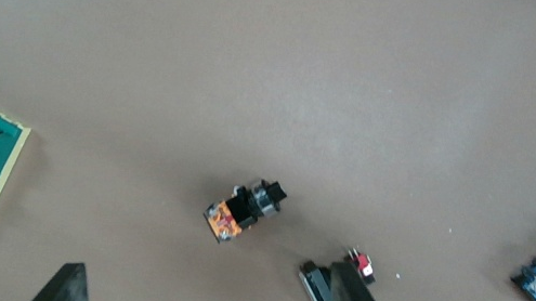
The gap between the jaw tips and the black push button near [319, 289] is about 25.2cm.
